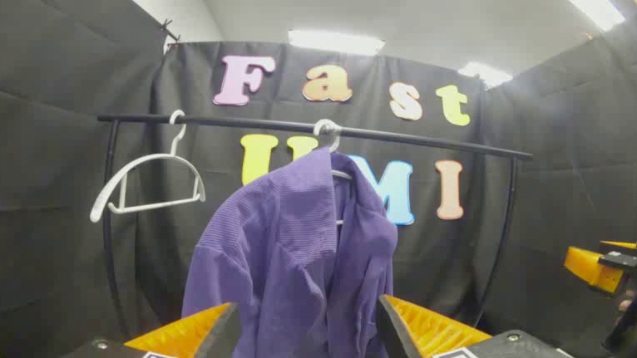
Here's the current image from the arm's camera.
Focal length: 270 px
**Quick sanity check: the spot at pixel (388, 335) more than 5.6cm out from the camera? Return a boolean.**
true

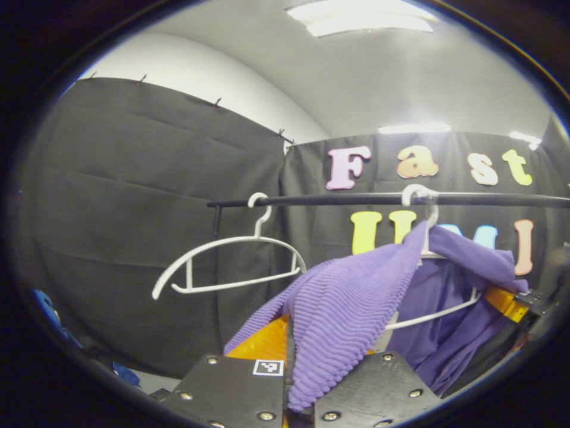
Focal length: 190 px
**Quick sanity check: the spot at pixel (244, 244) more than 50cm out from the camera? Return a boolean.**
true

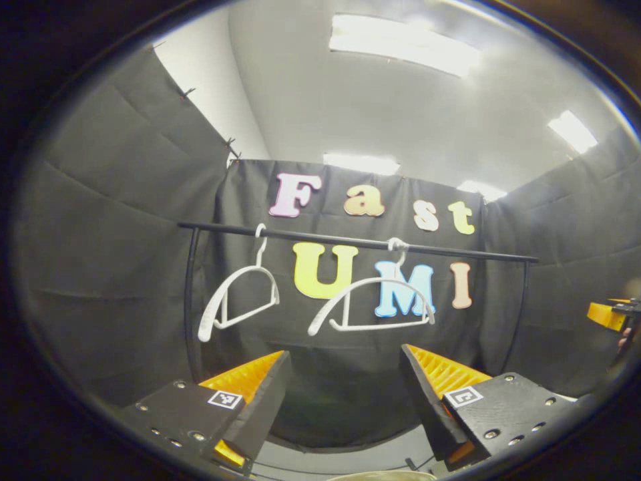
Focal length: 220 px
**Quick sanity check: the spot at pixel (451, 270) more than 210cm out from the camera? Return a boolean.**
false

